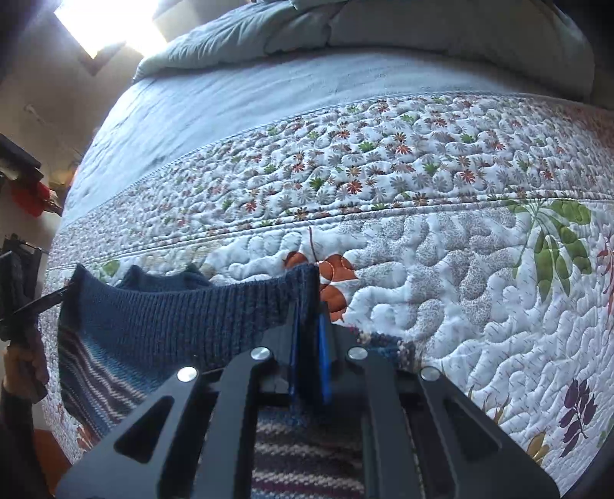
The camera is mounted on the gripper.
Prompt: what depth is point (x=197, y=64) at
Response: approximately 48.1 cm

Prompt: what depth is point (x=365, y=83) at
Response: approximately 24.6 cm

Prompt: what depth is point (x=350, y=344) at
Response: approximately 8.7 cm

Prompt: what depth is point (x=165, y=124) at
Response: approximately 43.1 cm

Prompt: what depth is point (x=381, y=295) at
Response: approximately 15.8 cm

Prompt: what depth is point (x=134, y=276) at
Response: approximately 24.0 cm

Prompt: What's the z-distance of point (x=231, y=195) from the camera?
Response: approximately 24.3 cm

